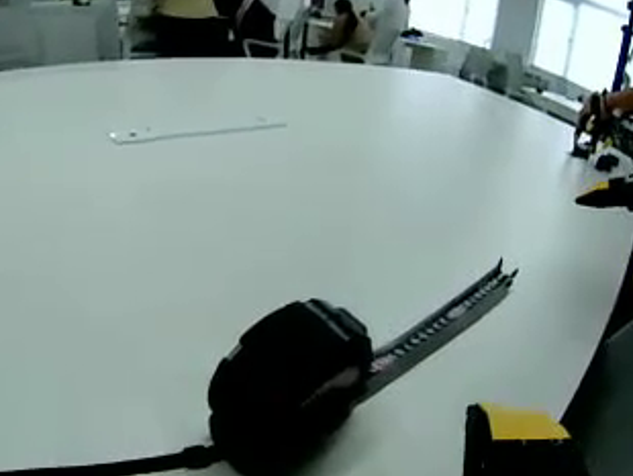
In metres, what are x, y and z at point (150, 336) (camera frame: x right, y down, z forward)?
(-0.111, 0.069, 0.273)

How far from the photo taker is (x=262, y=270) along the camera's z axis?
0.360 metres

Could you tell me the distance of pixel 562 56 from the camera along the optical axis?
466.2 cm

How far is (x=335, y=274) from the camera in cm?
37.5

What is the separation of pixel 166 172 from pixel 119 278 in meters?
0.198

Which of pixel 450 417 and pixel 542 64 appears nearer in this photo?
pixel 450 417

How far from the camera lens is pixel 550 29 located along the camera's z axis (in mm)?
4666

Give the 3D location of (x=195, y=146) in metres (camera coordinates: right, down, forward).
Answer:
(-0.161, -0.123, 0.553)

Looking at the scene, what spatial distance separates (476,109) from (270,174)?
858 millimetres

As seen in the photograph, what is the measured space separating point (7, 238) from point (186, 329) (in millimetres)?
195

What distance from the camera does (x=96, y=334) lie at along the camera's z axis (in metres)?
0.260

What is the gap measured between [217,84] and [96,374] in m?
0.747

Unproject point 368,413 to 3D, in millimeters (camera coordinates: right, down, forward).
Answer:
(37, 111, 260)

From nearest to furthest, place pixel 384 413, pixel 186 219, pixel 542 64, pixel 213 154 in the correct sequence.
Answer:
pixel 384 413
pixel 186 219
pixel 213 154
pixel 542 64

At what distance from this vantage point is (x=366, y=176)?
1.869ft

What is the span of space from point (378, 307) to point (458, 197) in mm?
290

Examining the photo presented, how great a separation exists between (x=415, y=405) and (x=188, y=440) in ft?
0.481

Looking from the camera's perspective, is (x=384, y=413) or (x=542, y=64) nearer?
(x=384, y=413)

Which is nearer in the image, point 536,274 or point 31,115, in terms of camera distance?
point 536,274

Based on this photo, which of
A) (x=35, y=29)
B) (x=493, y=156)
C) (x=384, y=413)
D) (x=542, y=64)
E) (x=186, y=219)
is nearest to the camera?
(x=384, y=413)

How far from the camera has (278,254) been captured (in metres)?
0.384

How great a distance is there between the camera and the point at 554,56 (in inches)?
186.71

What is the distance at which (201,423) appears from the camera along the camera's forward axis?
22.8 centimetres
